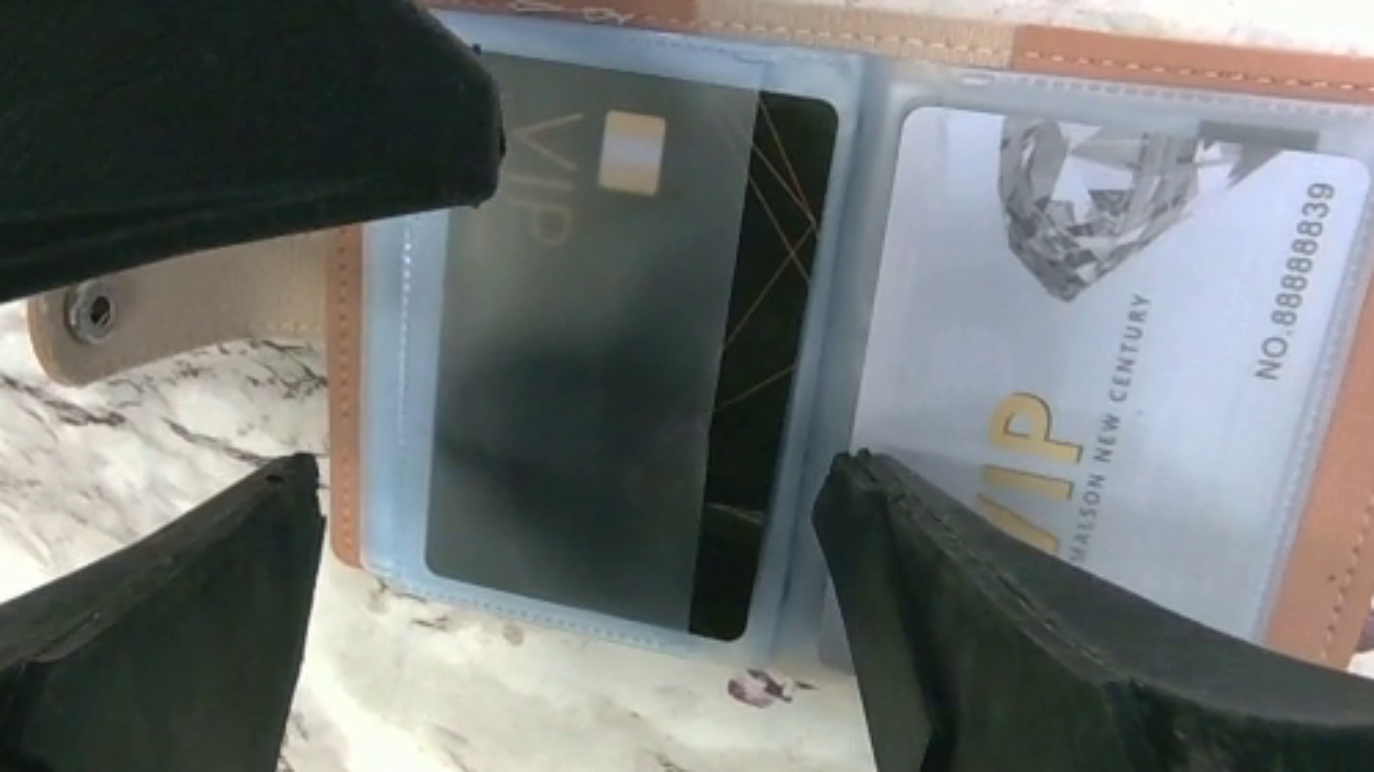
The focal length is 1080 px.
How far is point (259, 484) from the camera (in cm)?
13.3
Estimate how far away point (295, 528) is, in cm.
13.7
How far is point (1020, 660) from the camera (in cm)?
8.5
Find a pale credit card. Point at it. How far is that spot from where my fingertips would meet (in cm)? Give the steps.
Where the fingertips would meet: at (582, 484), depth: about 14.9 cm
Pale credit card: at (1106, 320), depth: about 14.1 cm
Ahead = object depth - fingertip depth = 14.1 - 14.9 = -0.8 cm
Right of the fingertips: about 6.9 cm
Down from the fingertips: about -2.3 cm
Distance = sqrt(ahead^2 + right^2 + down^2) = sqrt((-0.8)^2 + 6.9^2 + (-2.3)^2) = 7.3 cm
